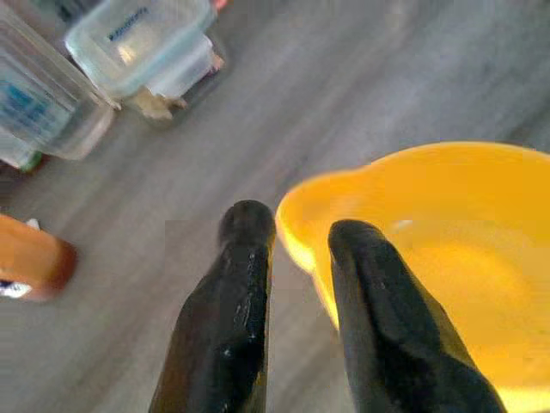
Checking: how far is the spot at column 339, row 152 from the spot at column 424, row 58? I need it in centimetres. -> 9.0 centimetres
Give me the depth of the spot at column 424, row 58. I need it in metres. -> 0.238 metres
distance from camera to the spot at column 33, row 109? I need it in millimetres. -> 298 millimetres
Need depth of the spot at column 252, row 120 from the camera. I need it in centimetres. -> 27.2 centimetres
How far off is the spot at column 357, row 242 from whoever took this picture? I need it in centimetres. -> 8.2 centimetres
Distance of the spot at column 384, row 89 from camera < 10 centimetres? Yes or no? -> no
